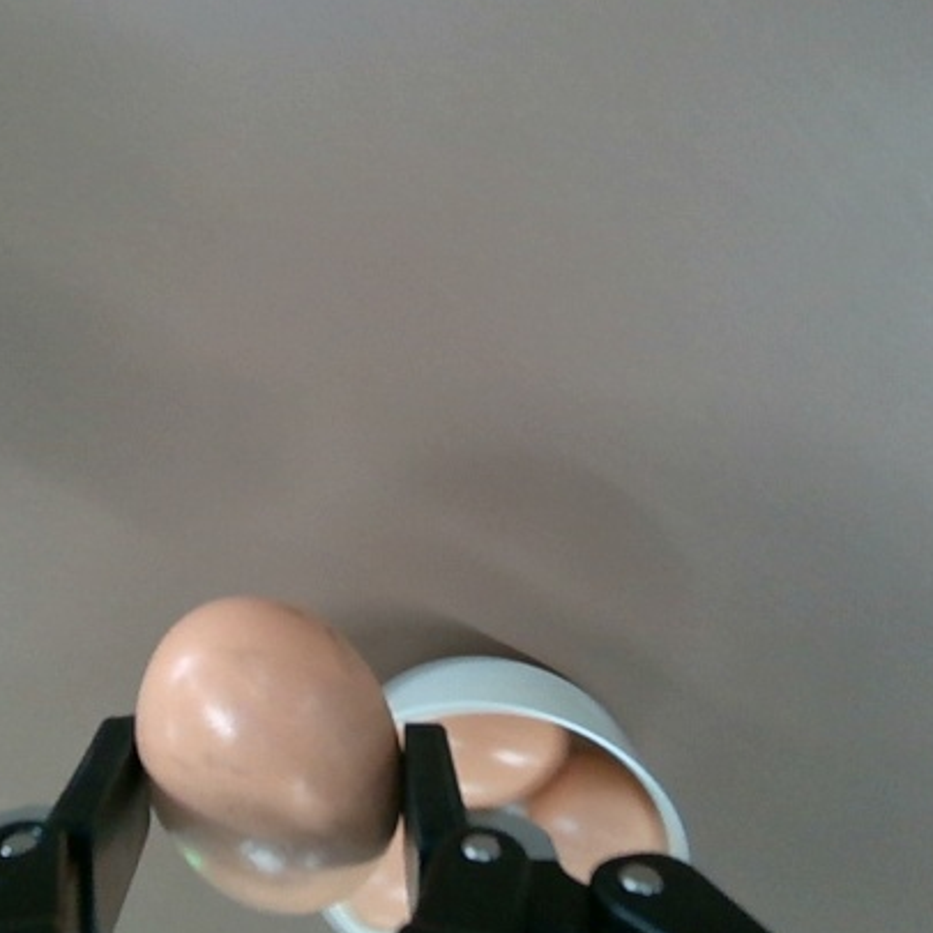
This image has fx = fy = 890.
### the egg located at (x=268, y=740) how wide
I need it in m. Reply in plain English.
The egg located at (x=268, y=740) is roughly 0.041 meters across.

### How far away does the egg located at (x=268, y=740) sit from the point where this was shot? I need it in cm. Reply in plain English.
In this image, the depth of the egg located at (x=268, y=740) is roughly 14.3 centimeters.

